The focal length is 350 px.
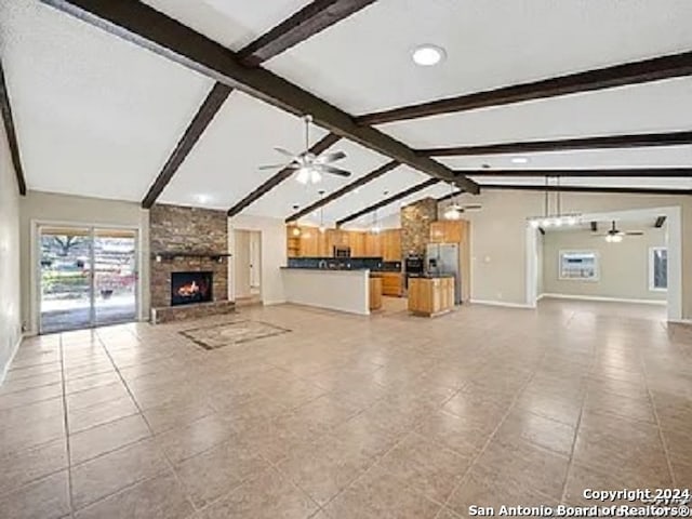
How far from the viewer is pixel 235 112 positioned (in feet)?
16.0

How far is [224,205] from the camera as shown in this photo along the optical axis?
8.86m

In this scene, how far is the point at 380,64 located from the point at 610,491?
369 centimetres

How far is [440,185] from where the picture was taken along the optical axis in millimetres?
9914

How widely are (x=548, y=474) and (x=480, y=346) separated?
3230 millimetres

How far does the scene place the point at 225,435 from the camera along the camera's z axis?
109 inches

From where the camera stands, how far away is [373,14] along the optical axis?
2633 millimetres

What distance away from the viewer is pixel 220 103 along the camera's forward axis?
14.3 feet

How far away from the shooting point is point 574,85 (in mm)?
3205

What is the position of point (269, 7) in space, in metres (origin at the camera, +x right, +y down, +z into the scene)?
(-0.59, -1.95, 2.71)

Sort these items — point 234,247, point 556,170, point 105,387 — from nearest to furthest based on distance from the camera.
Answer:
point 105,387 < point 556,170 < point 234,247

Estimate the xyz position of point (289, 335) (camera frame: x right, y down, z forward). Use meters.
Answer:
(-0.99, 1.33, 6.16)

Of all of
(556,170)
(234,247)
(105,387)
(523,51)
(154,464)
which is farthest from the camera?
(234,247)

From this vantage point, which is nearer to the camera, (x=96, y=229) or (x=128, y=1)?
(x=128, y=1)

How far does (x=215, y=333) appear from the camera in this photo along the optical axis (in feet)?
20.7

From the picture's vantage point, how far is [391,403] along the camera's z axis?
3.34m

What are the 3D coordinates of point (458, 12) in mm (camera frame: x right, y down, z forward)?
(791, -1730, 2461)

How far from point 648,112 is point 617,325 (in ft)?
15.9

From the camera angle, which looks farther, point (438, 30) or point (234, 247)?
point (234, 247)

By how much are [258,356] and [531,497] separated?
12.0 ft

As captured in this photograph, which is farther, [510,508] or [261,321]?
[261,321]

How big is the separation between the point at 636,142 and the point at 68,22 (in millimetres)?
6169

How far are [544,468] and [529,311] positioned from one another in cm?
716
